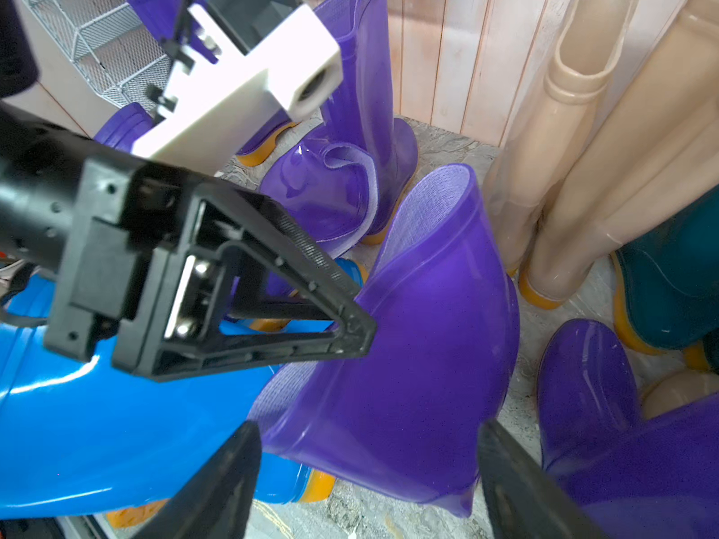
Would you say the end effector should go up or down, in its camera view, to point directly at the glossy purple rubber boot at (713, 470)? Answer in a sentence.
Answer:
To face the glossy purple rubber boot at (713, 470) head-on, the arm should shift in its camera frame down.
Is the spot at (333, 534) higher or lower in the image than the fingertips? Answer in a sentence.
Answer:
The spot at (333, 534) is lower in the image.
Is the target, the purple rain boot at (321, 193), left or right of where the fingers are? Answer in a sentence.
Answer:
From the hand's current position, the purple rain boot at (321, 193) is to the left.
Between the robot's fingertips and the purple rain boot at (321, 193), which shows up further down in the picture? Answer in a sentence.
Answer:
In the picture, the robot's fingertips appear further down.
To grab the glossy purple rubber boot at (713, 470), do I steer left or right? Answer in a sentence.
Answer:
Compared with the jaws, the glossy purple rubber boot at (713, 470) is off to the right.
